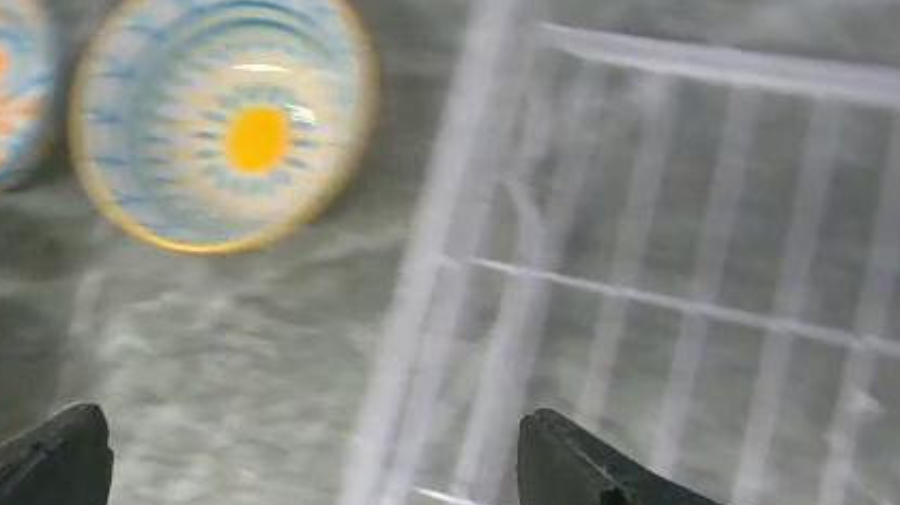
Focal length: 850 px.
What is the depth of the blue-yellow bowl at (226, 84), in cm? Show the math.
Actual size ≈ 12.5 cm
Opposite edges: (71, 105), (374, 105)
Size in the image = 374 - 71 = 303 px
Depth = focal length × actual size / size in the image = 850 × 12.5 / 303 = 35.1 cm
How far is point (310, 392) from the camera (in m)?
0.359
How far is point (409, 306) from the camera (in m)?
0.356
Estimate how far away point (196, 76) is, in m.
0.374
